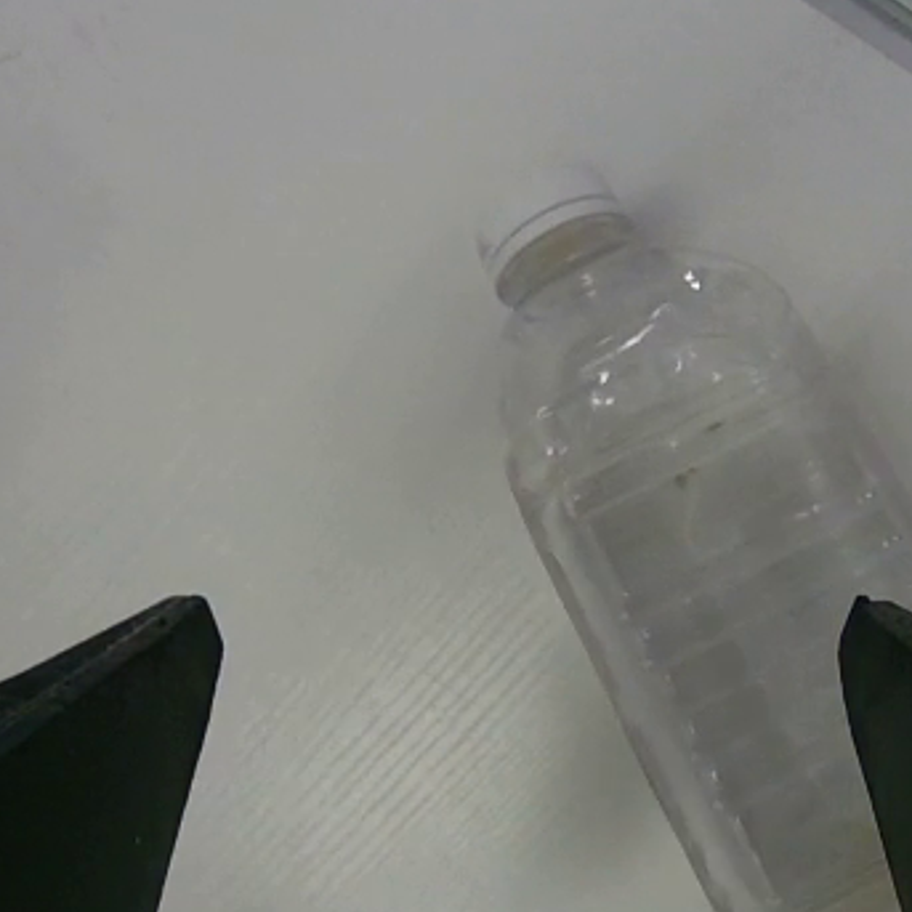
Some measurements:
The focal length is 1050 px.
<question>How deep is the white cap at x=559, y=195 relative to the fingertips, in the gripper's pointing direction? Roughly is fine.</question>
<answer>The forward offset of the white cap at x=559, y=195 from the gripper's fingertips along the gripper's pointing direction is 15 centimeters.</answer>
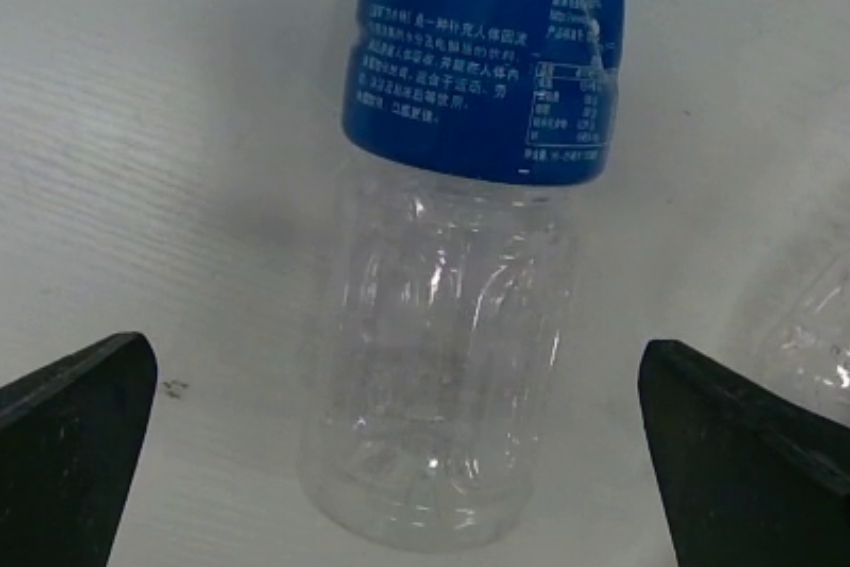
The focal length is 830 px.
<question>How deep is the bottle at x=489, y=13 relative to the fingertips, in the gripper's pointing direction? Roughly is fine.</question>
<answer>The forward offset of the bottle at x=489, y=13 from the gripper's fingertips along the gripper's pointing direction is 6 centimeters.</answer>
